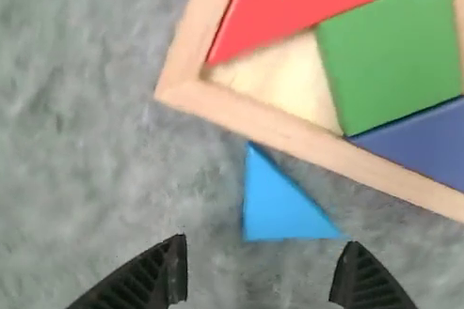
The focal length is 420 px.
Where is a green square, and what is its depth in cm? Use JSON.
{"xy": [391, 50], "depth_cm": 12.2}
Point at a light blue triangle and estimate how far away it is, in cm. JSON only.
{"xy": [280, 212], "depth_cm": 14.7}
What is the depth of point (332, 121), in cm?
13.5
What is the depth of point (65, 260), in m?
0.152
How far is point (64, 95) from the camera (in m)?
0.128
